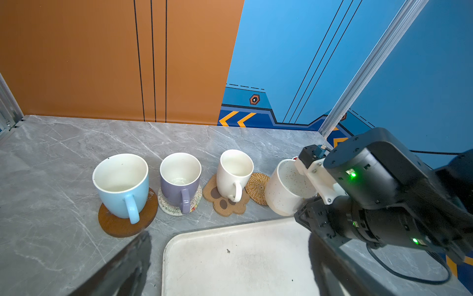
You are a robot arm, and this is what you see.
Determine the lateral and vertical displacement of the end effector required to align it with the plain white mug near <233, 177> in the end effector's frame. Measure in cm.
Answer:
1 centimetre right; 13 centimetres down
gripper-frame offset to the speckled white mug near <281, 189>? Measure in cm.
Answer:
10 centimetres right; 13 centimetres down; 19 centimetres forward
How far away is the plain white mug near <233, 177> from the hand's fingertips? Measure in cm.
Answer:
27 centimetres
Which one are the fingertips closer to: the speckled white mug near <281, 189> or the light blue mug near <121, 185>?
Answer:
the speckled white mug
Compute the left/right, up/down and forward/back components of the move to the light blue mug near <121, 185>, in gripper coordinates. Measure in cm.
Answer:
22 centimetres left; 14 centimetres down; 22 centimetres forward
